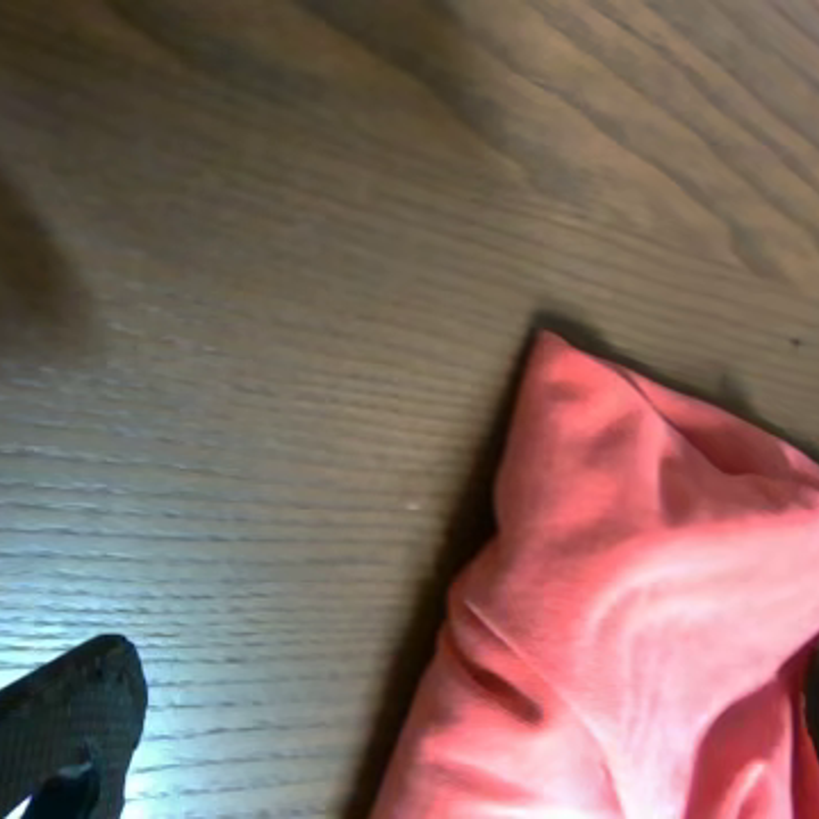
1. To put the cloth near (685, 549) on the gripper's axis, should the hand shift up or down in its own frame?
It's down.
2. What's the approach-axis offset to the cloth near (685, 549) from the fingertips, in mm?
87 millimeters or so.
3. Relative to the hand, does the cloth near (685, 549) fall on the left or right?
right
